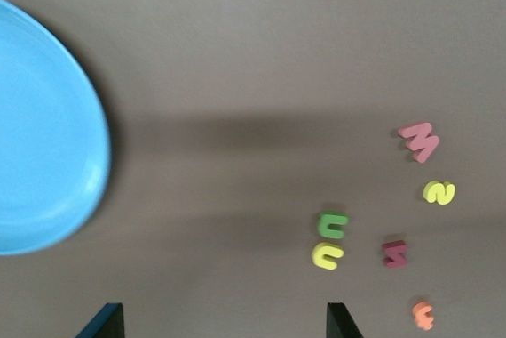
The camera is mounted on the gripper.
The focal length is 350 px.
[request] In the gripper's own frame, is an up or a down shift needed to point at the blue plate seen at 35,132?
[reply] up
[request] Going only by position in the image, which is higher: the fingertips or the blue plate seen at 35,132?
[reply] the blue plate seen at 35,132
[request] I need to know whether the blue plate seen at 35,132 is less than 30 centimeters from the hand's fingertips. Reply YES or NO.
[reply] YES
